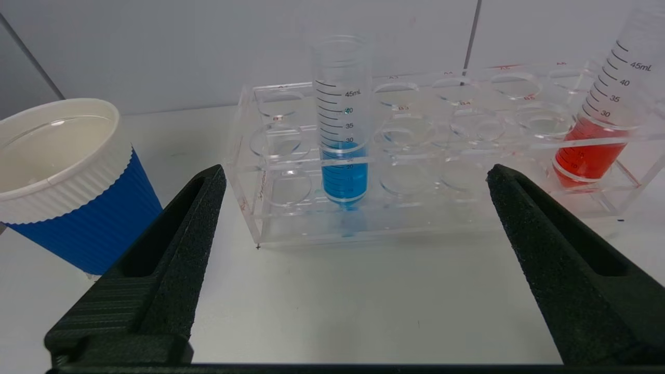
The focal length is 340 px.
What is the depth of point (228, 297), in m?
0.220
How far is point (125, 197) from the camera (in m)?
0.206
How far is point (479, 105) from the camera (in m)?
0.280
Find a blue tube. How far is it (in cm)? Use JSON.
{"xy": [343, 130], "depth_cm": 17.1}
